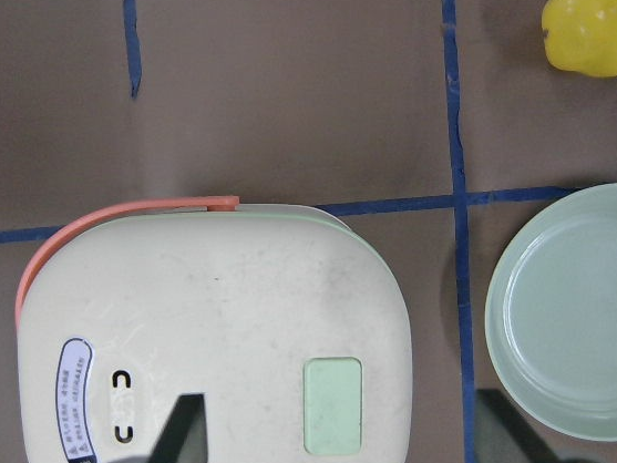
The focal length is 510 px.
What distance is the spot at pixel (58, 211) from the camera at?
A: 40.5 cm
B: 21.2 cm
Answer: A
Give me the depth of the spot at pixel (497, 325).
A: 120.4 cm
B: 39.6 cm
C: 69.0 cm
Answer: B
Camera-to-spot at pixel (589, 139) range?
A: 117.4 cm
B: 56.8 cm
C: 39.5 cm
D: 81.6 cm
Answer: C
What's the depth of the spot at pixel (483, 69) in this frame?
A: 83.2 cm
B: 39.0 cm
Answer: B
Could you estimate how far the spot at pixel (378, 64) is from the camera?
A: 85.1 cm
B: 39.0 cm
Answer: B
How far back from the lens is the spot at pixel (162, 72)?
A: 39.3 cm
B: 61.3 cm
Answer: A
